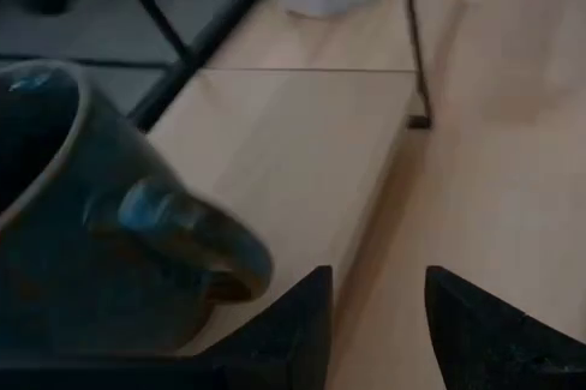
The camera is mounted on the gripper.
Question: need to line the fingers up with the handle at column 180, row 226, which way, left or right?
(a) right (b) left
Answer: b

